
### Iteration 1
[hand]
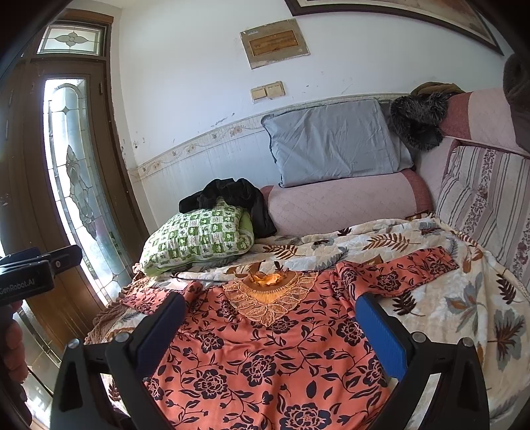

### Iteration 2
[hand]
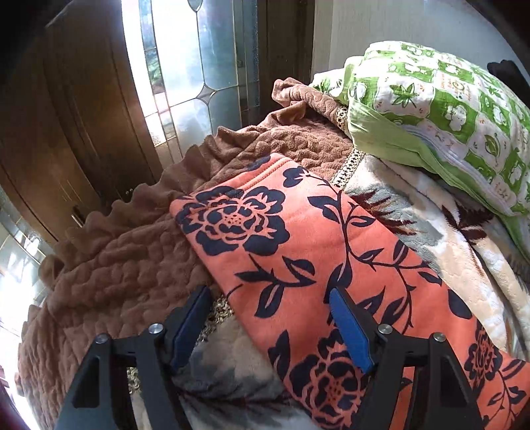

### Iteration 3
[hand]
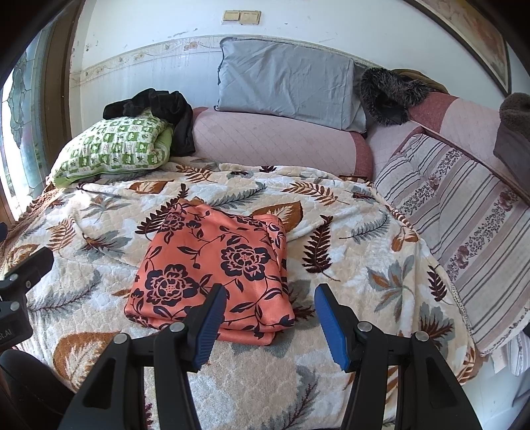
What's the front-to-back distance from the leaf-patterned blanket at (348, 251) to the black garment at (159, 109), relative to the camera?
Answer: around 0.152 metres
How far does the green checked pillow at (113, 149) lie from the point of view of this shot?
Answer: around 0.473 metres
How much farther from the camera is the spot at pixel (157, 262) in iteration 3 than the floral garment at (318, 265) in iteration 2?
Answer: 0.148 metres
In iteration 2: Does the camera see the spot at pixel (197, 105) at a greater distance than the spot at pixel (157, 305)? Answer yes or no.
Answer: yes
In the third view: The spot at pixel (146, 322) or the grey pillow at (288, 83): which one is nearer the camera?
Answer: the spot at pixel (146, 322)
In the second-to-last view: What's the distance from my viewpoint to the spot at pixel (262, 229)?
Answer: around 0.134 metres
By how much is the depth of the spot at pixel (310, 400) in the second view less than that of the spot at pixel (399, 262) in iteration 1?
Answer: 0.417 metres
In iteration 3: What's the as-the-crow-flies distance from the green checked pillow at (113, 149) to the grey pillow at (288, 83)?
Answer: around 0.691 metres
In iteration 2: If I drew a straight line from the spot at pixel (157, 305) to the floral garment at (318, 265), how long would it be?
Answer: around 0.104 metres
